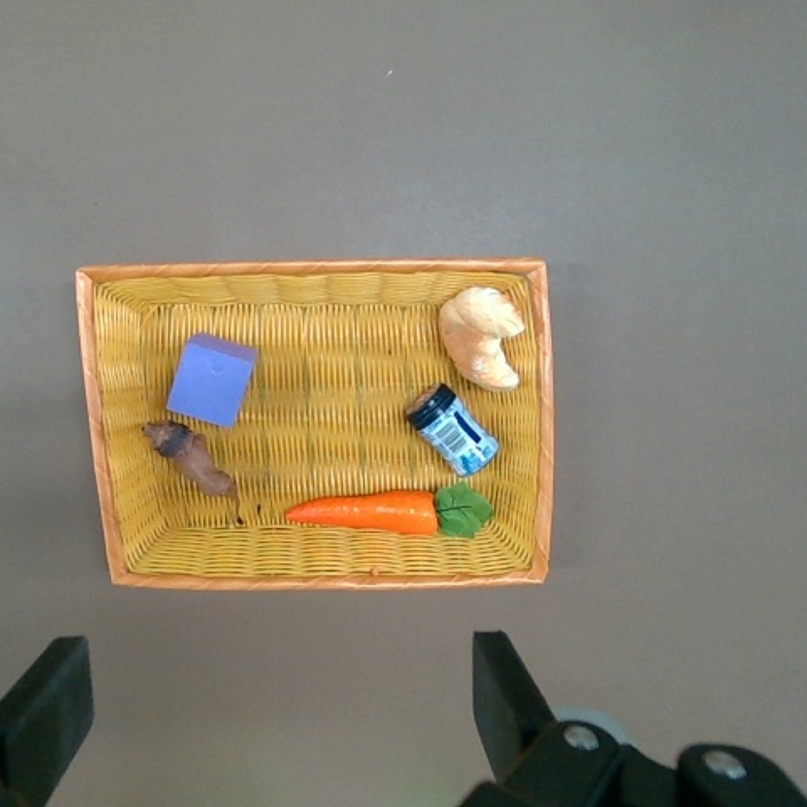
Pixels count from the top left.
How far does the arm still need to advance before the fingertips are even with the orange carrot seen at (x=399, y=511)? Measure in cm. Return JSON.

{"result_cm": 43}

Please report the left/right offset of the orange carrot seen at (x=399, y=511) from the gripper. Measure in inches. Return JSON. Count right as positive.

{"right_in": 3}

